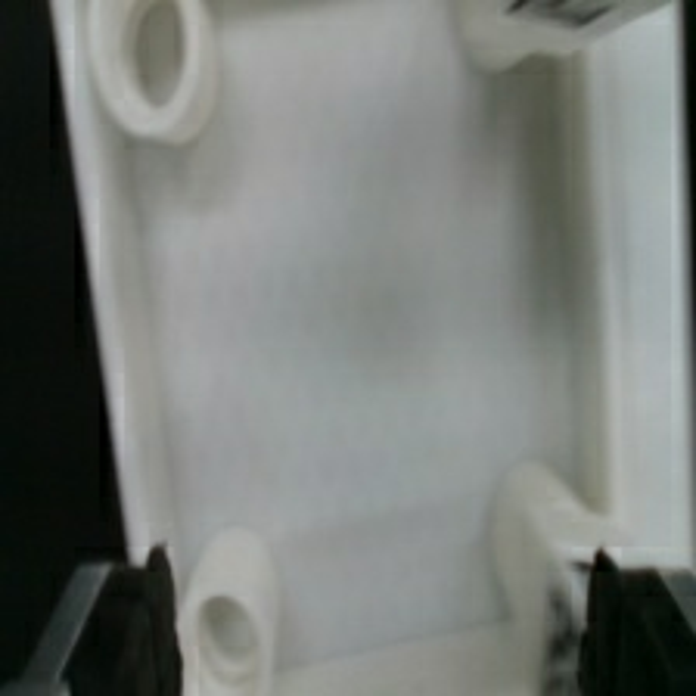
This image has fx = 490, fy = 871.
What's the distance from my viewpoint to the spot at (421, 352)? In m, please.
Approximately 0.187 m.

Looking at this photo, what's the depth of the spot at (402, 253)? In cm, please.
Approximately 18.3 cm.

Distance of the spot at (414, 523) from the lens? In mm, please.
Approximately 193 mm.

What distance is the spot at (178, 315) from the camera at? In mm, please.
Approximately 182 mm.

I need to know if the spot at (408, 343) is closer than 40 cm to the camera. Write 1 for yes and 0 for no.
1

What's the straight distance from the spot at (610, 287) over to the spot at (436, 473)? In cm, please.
Approximately 7.1 cm.

